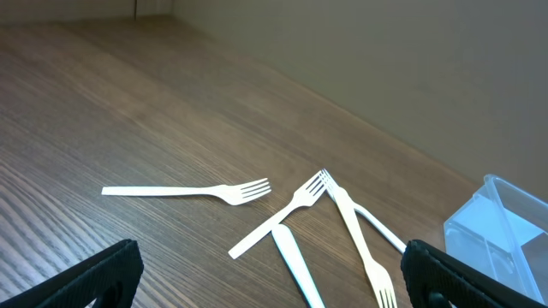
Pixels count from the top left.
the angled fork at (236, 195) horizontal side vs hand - Left
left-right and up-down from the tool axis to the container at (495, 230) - Right: 25 cm, then down: 14 cm
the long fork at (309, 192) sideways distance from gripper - Right: 5 cm
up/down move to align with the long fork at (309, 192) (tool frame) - Down: 13 cm
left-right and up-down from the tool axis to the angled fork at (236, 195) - Left: 4 cm, then down: 11 cm
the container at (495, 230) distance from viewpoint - 31 cm
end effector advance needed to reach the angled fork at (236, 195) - 19 cm
